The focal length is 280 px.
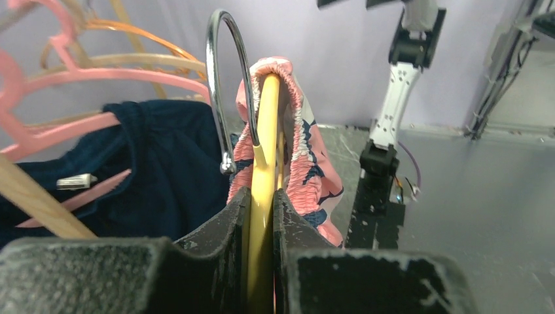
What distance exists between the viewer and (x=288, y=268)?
0.108 ft

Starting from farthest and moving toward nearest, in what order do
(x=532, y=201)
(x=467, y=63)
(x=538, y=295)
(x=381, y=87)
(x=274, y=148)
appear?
(x=381, y=87) > (x=467, y=63) > (x=532, y=201) > (x=538, y=295) > (x=274, y=148)

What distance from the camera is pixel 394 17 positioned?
0.73 metres

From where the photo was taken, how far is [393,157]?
64.7 centimetres

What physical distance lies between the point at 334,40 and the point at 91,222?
0.75 meters

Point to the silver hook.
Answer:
[213,65]

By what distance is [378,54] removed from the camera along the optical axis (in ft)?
2.66

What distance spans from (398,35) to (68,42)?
589mm

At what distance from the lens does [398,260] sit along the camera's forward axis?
0.109ft

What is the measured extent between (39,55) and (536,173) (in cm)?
124.0

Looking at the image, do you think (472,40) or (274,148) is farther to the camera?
(472,40)

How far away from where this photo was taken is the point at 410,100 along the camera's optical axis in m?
0.88

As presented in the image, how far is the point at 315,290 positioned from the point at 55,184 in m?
0.42

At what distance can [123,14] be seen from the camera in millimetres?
703

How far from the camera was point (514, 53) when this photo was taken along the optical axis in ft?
2.15

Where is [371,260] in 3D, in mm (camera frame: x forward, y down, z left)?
(33, 12, -11)

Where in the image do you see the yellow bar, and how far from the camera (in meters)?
[267, 131], 0.154 meters

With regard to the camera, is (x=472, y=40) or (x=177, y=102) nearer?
(x=177, y=102)

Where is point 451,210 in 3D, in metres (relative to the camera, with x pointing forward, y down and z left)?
(0.677, 0.126, -0.422)
